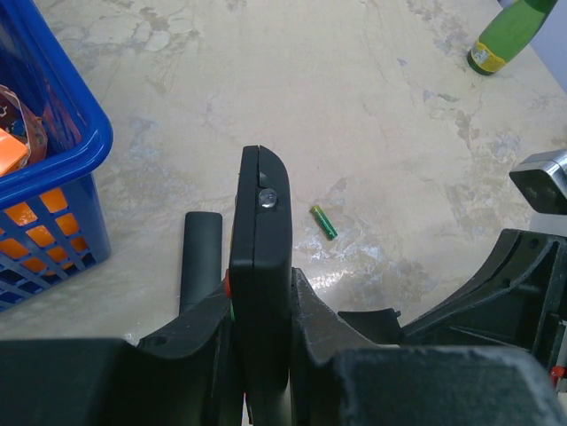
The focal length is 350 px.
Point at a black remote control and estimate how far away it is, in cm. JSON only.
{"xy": [202, 257], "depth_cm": 33.6}
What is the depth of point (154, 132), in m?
0.394
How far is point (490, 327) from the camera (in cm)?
23.1
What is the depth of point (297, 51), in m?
0.507
